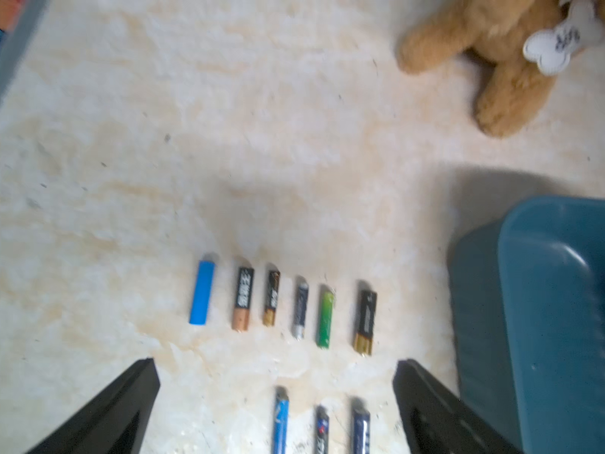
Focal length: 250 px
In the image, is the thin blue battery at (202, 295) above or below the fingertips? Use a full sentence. The thin blue battery at (202, 295) appears above the fingertips in the image.
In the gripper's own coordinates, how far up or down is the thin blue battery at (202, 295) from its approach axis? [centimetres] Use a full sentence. In the gripper's frame, the vertical correction needed to align with the thin blue battery at (202, 295) is 5.1 cm down.
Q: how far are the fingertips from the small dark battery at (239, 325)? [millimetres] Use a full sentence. Measured from the fingertips, the small dark battery at (239, 325) is 115 mm away.
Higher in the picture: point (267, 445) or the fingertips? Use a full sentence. In the picture, the fingertips appear higher than point (267, 445).
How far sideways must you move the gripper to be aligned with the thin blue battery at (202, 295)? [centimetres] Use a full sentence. I need to move sideways to line up with the thin blue battery at (202, 295), and the move is 6.6 cm left.
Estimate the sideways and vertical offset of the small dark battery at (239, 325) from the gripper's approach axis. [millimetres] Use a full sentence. The sideways and vertical offset from the gripper's axis to the small dark battery at (239, 325) is 34 mm left and 69 mm down.
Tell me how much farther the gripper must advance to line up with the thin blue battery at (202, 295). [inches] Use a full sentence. Only counting the approach direction, the thin blue battery at (202, 295) is forward of the fingertip plane by 3.9 in.
